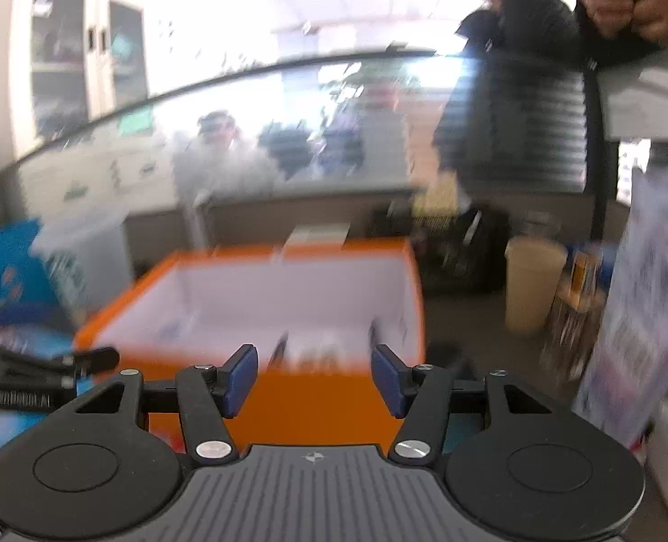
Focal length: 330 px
How much distance separates the camera from the surface at column 289, row 339?
A. 824 millimetres
B. 569 millimetres
C. 392 millimetres
D. 1195 millimetres
C

The surface at column 176, row 3 is how far from the camera?
A. 1089 millimetres
B. 1807 millimetres
B

For the log: distance between the surface at column 124, row 123 and the surface at column 242, row 420?
A. 601 millimetres
B. 390 millimetres
C. 164 millimetres
D. 253 millimetres
A

please estimate depth for the surface at column 124, row 123
A. 520 millimetres
B. 2297 millimetres
C. 1092 millimetres
D. 247 millimetres
A

Relative to the surface at column 242, row 420, how far back does the surface at column 253, row 249 sit?
A. 169 millimetres
B. 36 millimetres
C. 364 millimetres
D. 79 millimetres
C

Tell me the distance from the viewpoint to the surface at column 111, row 195.
A. 1187 millimetres
B. 591 millimetres
C. 294 millimetres
B

